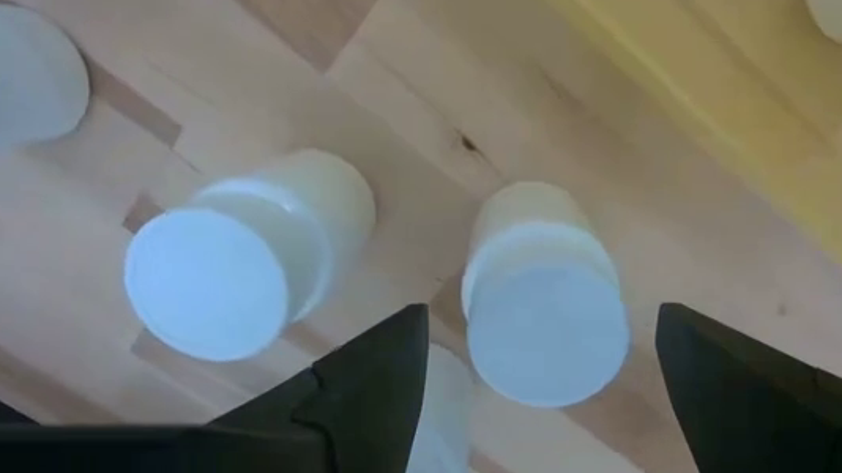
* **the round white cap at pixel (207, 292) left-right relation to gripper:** left
